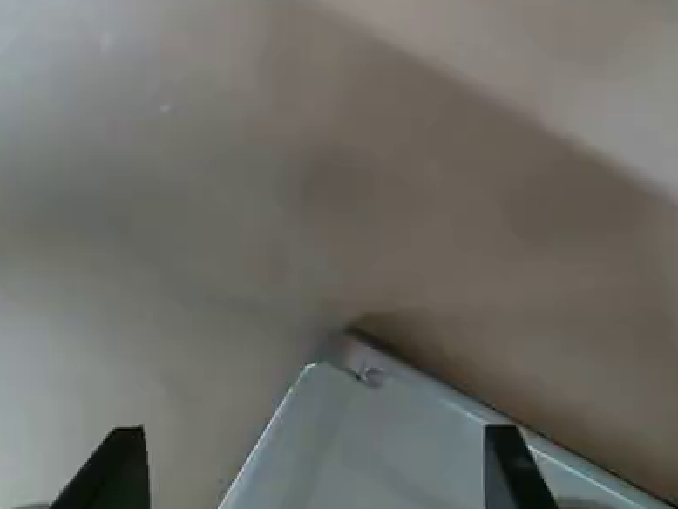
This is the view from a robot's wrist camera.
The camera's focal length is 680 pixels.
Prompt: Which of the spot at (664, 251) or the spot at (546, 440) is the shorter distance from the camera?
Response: The spot at (664, 251).

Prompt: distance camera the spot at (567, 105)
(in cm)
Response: About 17.5 centimetres.

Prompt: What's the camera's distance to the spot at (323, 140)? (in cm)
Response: About 20.0 centimetres.

